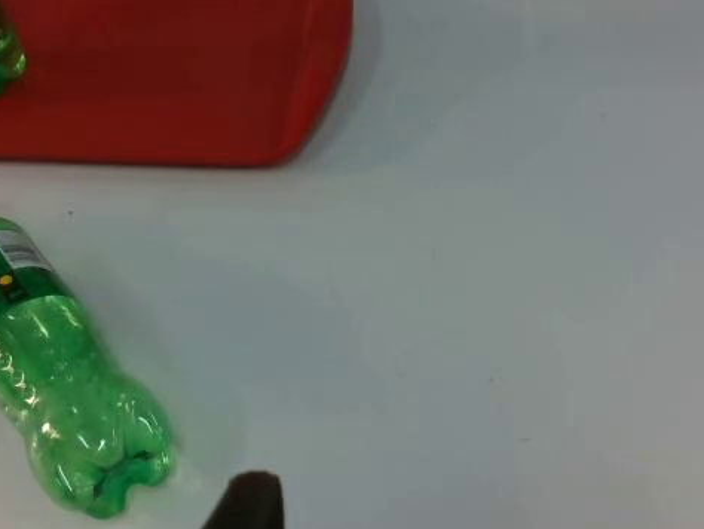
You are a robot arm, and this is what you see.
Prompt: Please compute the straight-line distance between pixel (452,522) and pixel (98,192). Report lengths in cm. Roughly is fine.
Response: about 30cm

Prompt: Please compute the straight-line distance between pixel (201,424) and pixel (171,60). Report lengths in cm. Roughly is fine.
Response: about 30cm

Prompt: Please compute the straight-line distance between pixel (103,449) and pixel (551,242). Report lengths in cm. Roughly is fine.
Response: about 27cm

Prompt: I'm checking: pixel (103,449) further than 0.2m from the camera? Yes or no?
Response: yes

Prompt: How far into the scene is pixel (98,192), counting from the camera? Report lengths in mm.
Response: about 564mm

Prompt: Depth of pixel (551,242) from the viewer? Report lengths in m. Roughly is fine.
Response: about 0.52m

